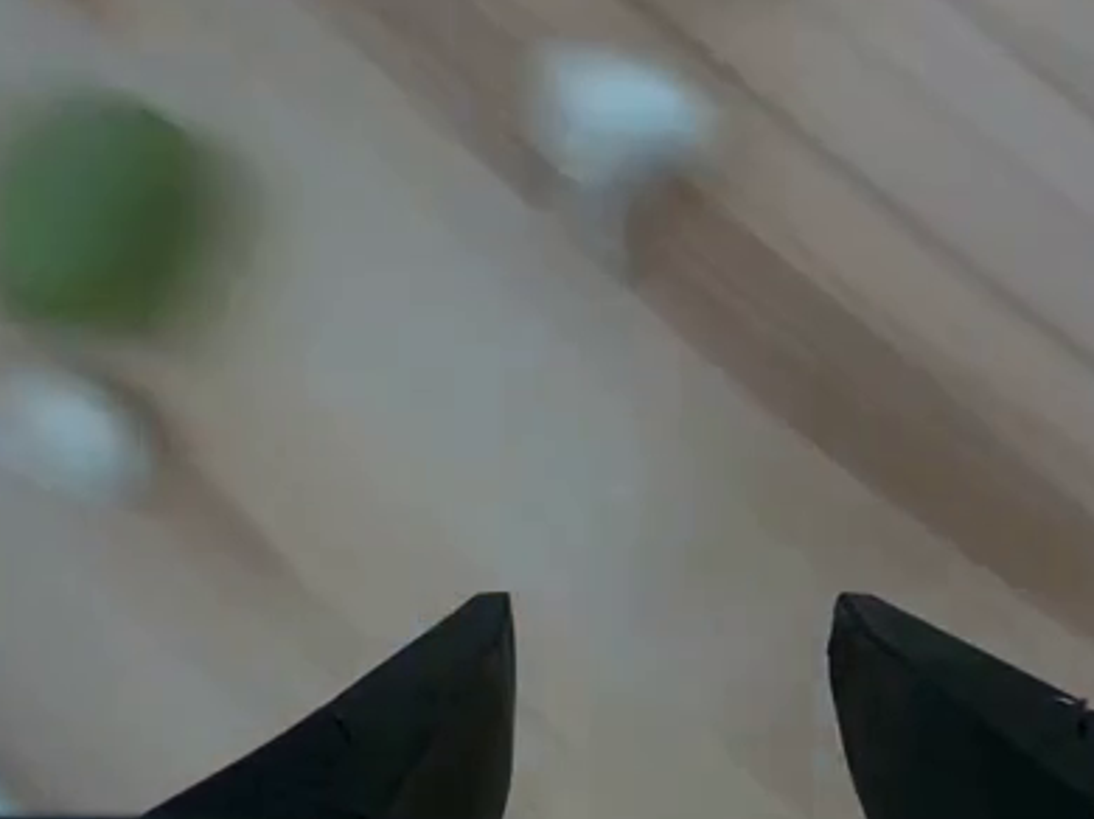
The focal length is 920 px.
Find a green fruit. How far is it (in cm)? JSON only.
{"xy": [99, 189], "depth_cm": 20.5}
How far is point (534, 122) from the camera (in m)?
0.215
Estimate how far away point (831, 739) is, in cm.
20.5
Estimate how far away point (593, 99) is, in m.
0.184
